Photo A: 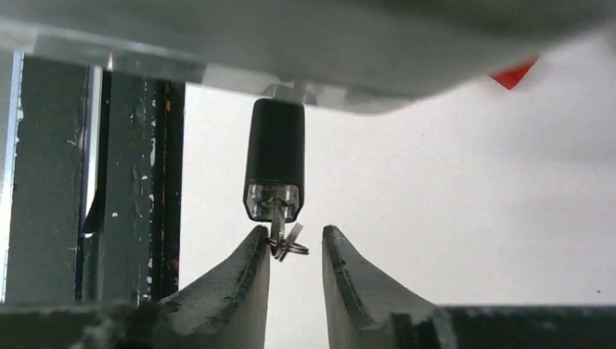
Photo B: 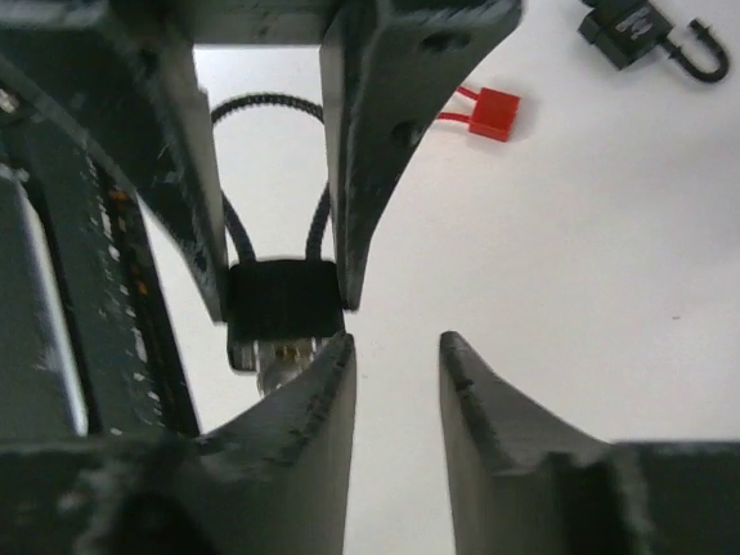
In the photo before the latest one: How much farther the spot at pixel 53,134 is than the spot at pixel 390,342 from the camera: 288 mm.
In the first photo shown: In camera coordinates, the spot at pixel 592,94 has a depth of 343 mm.
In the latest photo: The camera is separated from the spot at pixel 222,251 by 149 mm.
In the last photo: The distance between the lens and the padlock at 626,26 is 408 mm.
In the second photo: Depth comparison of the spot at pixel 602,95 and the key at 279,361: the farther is the spot at pixel 602,95.
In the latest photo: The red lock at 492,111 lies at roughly 410 mm from the camera.
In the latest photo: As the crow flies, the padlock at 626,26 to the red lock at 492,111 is 123 mm.
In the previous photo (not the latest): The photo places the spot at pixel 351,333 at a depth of 71 mm.
